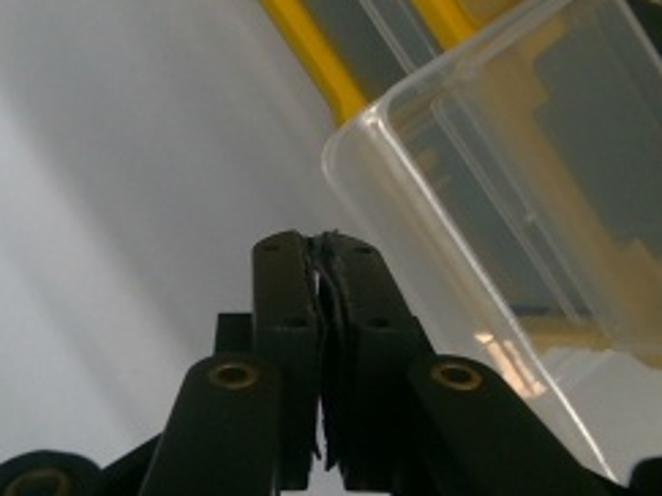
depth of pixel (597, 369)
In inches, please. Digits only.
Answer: 14.5
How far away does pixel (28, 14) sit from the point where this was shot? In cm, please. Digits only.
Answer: 28.8
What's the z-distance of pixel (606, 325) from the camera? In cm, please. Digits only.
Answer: 24.1
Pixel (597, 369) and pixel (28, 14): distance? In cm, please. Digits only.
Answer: 37.3
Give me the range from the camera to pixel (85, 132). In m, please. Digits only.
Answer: 0.291
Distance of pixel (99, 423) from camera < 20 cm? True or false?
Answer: False.
